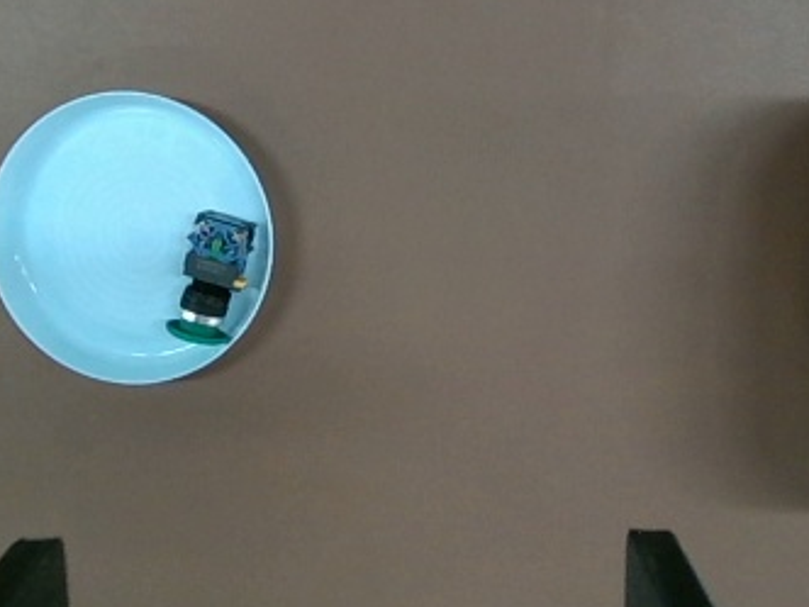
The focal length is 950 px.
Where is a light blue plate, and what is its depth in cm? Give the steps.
Position in the image: (98, 196)
Endpoints: (29, 337), (227, 138)
Span in pixels = √((227 − 29)² + (337 − 138)²) = 281 px
True span ≈ 18.2 cm
Depth = focal length × true span / span in pixels = 950 × 18.2 / 281 = 61.5 cm
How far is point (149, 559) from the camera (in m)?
0.626
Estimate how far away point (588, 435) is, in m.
0.595
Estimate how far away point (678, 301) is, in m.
0.582
